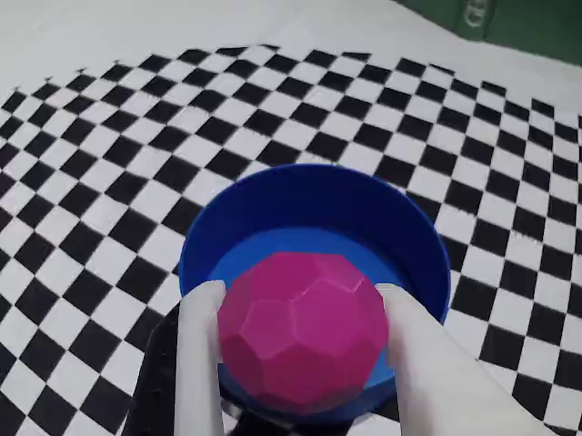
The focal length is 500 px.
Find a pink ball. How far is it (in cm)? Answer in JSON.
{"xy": [304, 327], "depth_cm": 9.1}
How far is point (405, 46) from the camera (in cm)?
35.2
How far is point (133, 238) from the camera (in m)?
0.221
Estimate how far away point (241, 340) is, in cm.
9.3
